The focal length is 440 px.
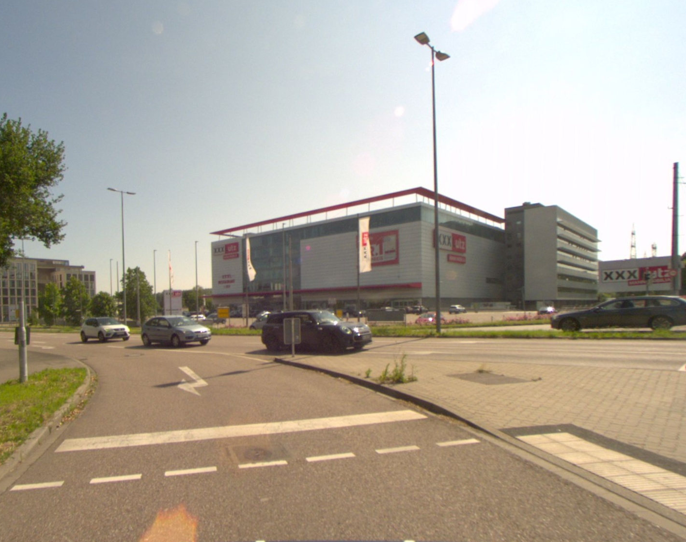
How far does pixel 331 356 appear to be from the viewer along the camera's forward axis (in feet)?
46.7

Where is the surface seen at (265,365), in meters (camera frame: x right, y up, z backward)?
(-2.42, -2.83, -12.83)

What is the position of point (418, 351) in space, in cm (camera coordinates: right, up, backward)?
(222, -259, -1452)

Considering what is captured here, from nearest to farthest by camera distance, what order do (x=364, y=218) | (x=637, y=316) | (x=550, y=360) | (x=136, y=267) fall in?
(x=550, y=360) → (x=637, y=316) → (x=364, y=218) → (x=136, y=267)

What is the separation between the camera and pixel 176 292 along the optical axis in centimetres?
6336

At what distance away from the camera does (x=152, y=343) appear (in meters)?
20.2

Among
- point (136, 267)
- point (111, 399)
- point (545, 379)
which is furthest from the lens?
point (136, 267)

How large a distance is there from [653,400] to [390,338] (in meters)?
12.3

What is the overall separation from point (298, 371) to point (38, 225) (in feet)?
39.2

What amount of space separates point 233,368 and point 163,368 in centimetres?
237

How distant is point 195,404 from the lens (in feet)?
24.8

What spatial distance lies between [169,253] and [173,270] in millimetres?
2420

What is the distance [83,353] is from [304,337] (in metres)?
11.1

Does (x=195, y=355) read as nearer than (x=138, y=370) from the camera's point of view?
No

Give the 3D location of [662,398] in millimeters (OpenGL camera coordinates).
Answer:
(4542, -1919, -7307)

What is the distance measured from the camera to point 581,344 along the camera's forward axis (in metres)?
14.7

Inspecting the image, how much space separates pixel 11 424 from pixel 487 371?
8.60 m

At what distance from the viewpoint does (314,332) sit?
14854 mm

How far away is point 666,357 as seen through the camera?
9775 millimetres

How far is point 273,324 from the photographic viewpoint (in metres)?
16.1

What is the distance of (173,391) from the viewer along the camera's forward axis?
29.0ft

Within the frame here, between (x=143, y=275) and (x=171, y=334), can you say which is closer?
(x=171, y=334)
